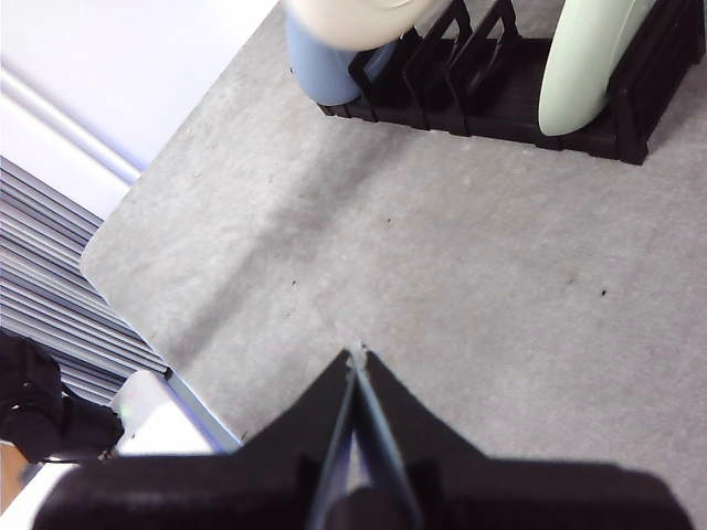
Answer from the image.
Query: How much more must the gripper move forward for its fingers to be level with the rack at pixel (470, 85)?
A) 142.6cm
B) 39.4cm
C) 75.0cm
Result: B
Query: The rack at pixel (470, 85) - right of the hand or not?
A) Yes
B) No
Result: A
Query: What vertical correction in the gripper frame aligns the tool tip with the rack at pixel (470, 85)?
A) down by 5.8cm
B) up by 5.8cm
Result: B
